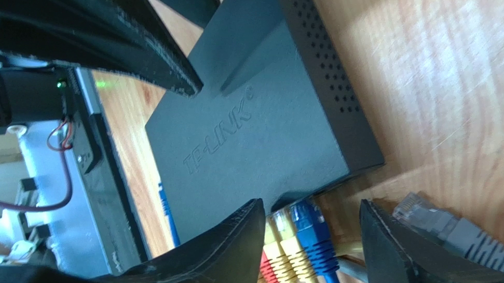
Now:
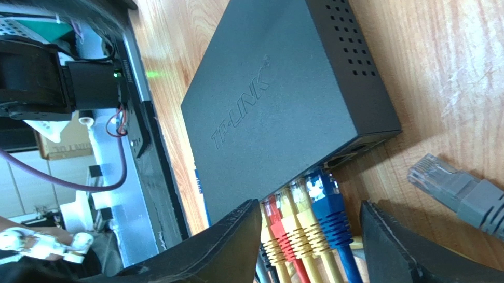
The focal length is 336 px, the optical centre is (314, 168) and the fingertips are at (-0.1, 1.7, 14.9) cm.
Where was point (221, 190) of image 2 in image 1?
[193, 214]
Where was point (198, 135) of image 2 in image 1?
[167, 158]
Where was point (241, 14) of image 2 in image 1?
[218, 42]
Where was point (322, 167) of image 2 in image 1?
[308, 197]
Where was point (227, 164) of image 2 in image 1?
[202, 189]
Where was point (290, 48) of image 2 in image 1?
[276, 82]
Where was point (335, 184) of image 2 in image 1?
[320, 213]
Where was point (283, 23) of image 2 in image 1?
[268, 57]
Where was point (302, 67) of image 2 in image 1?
[289, 102]
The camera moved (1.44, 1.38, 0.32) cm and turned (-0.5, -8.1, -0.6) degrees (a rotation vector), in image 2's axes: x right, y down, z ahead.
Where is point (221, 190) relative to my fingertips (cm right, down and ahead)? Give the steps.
Match in image 1: (193, 214)
Lens distortion: small
Corrected for the turn = (193, 214) rotated by (0.5, 8.1, 0.6) degrees = (244, 208)
Parallax in x = 244 − 221 = 23 px
Pixels from centre = 244 − 314 = -70 px
Depth = (focal length × move right − pixels from centre × move ahead) ÷ parallax = (336 × 1.44 − (-70) × 0.32) ÷ 23 = (483.84 − (-22.4)) ÷ 23 = 506.24 ÷ 23 = 22.0 cm
Right of the camera = (x − centre x) × depth ÷ focal length = (221 − 314) × 22.0 ÷ 336 = -6.1 cm
Down from the camera = (y − centre y) × depth ÷ focal length = (190 − 168) × 22.0 ÷ 336 = 1.4 cm
Offset = (right, down, depth) − fingertips = (-6.1, 1.4, 22.0) − (-0.1, 1.7, 14.9) = (-6.0, -0.3, 7.1) cm
Is that point where the fingertips would close? no
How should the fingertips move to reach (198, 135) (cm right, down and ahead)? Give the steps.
Match in image 1: (167, 158)
Lens distortion: small
Corrected for the turn = (167, 158) rotated by (0.5, 8.1, 0.6) degrees = (221, 154)
Parallax in x = 221 − 198 = 23 px
Pixels from centre = 221 − 314 = -93 px
Depth = (focal length × move right − pixels from centre × move ahead) ÷ parallax = (336 × 1.44 − (-93) × 0.32) ÷ 23 = (483.84 − (-29.76)) ÷ 23 = 513.6 ÷ 23 = 22.3 cm
Right of the camera = (x − centre x) × depth ÷ focal length = (198 − 314) × 22.3 ÷ 336 = -7.7 cm
Down from the camera = (y − centre y) × depth ÷ focal length = (135 − 168) × 22.3 ÷ 336 = -2.2 cm
Offset = (right, down, depth) − fingertips = (-7.7, -2.2, 22.3) − (-0.1, 1.7, 14.9) = (-7.6, -3.9, 7.4) cm
Is that point where the fingertips would close? no
